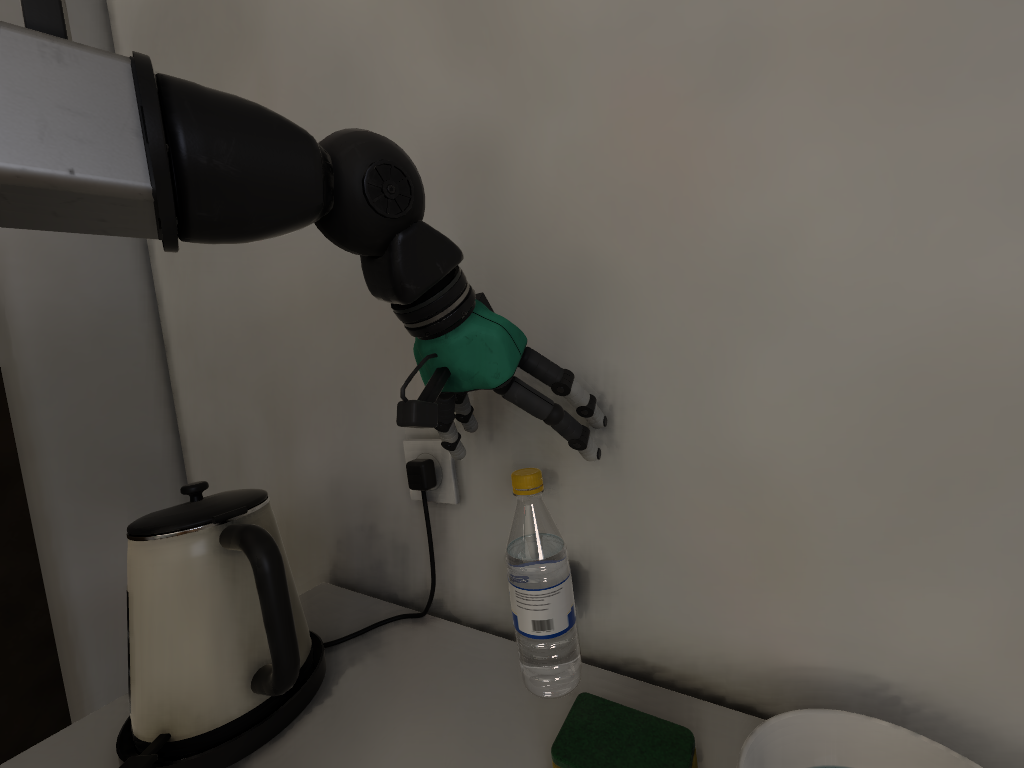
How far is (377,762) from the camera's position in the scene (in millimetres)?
346

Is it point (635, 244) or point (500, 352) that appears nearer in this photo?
point (500, 352)

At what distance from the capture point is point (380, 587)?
0.623 m

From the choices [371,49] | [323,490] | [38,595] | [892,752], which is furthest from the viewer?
[38,595]

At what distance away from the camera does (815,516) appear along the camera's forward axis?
31.8 centimetres

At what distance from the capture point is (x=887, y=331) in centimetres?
28.4

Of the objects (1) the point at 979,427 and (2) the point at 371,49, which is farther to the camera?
(2) the point at 371,49

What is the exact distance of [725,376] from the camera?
34.1cm

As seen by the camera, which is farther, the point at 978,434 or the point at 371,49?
the point at 371,49

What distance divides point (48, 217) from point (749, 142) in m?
0.428

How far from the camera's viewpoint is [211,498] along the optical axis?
0.430m

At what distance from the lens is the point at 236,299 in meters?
0.762

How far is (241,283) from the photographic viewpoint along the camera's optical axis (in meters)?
0.746

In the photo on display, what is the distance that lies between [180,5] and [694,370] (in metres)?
1.124

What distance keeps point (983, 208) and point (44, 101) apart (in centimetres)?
48.4

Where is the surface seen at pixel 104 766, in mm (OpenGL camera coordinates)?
(-383, -359, -377)

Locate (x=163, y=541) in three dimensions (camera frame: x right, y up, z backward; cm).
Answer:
(-31.8, -14.4, -36.7)

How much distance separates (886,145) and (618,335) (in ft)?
0.729

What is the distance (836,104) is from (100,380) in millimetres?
1280

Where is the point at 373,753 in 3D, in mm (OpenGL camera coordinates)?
(-123, -327, -355)

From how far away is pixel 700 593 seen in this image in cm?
37.1

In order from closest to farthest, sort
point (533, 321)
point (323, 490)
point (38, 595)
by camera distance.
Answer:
point (533, 321) → point (323, 490) → point (38, 595)

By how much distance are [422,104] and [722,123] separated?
0.341 m
